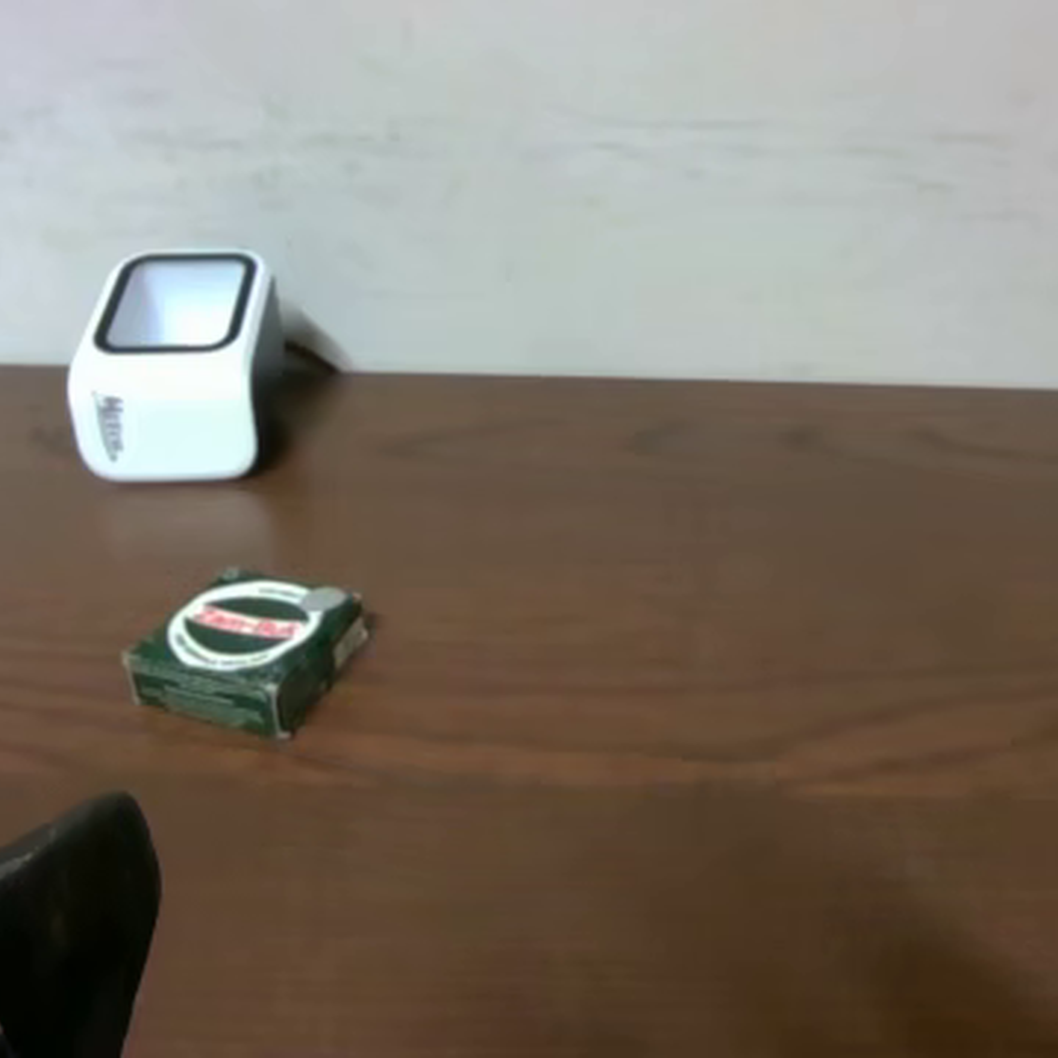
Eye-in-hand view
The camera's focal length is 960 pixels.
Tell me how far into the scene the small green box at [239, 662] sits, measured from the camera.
about 32.8 cm
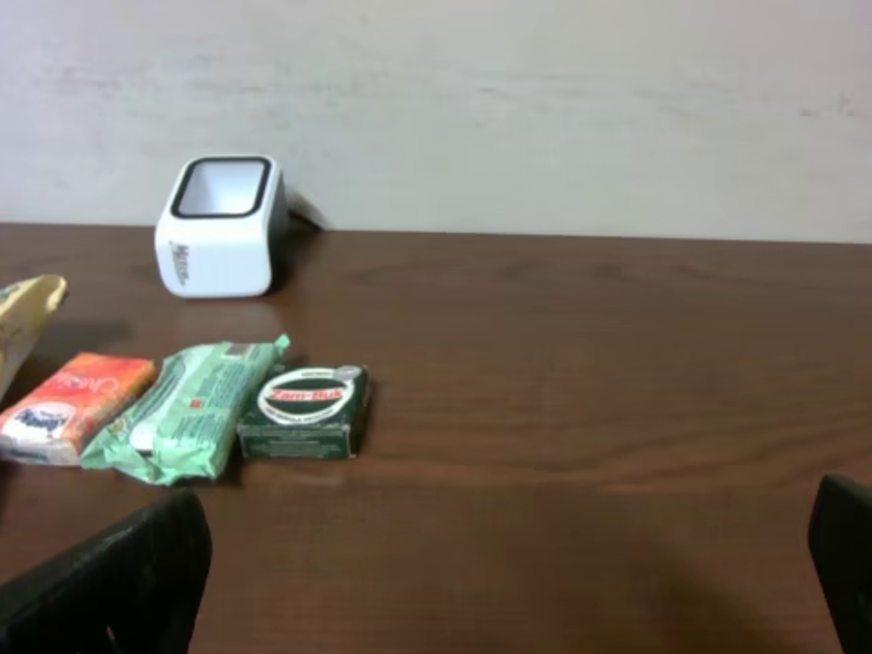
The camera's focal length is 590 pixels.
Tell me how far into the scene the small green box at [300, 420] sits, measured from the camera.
about 32.4 cm
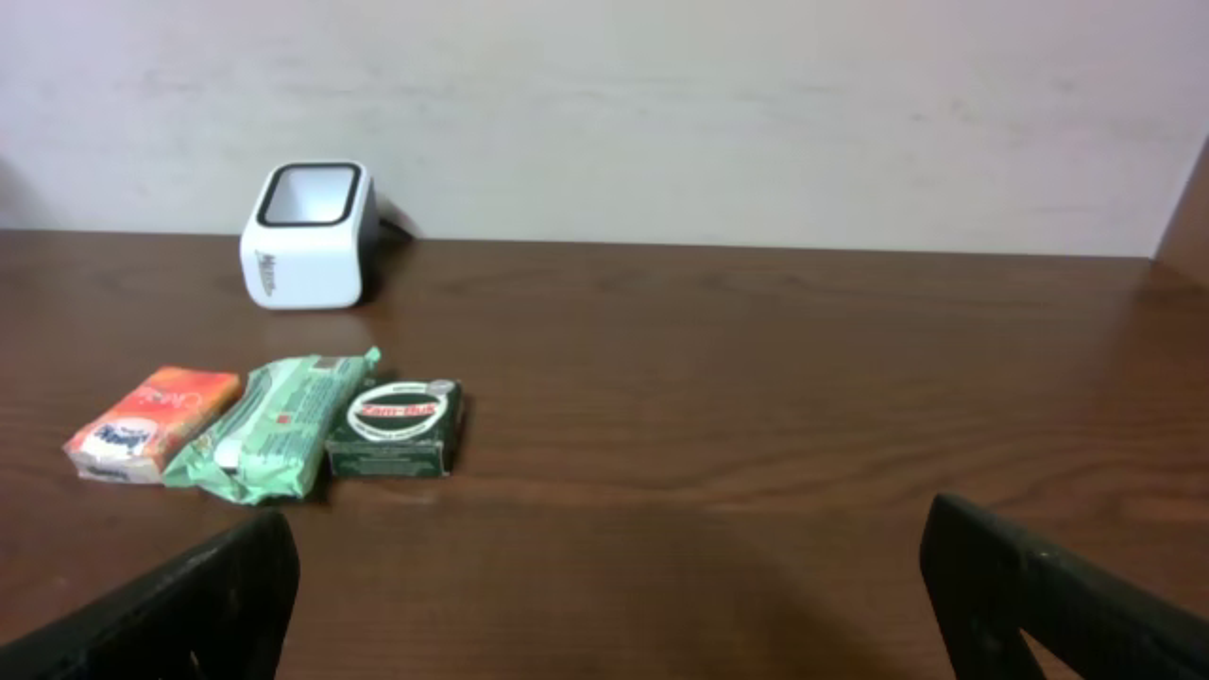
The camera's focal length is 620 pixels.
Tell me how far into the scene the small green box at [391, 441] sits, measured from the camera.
about 32.2 cm
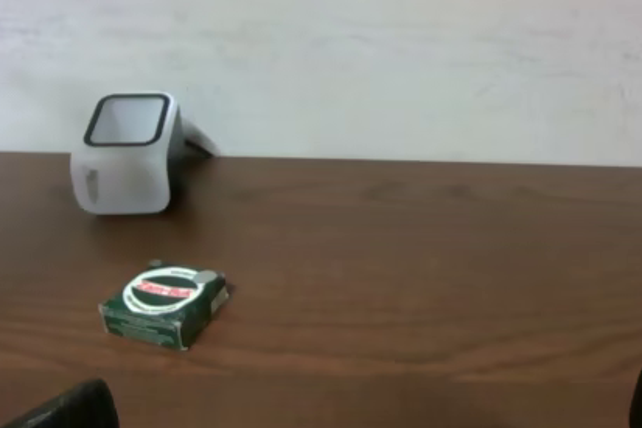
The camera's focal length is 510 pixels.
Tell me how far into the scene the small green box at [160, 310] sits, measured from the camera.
about 32.8 cm
